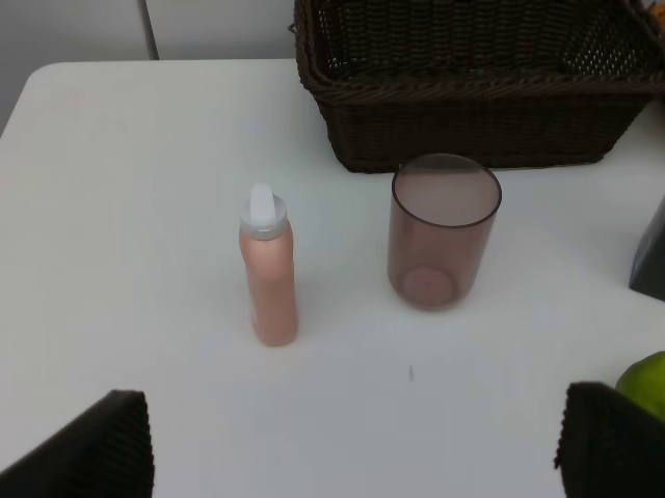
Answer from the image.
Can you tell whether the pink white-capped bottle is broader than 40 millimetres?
No.
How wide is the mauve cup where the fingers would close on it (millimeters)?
Approximately 65 millimetres.
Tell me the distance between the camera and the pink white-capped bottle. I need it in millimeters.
382 millimetres or so.
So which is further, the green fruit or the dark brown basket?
The farther one is the dark brown basket.
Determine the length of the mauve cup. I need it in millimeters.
Roughly 109 millimetres.
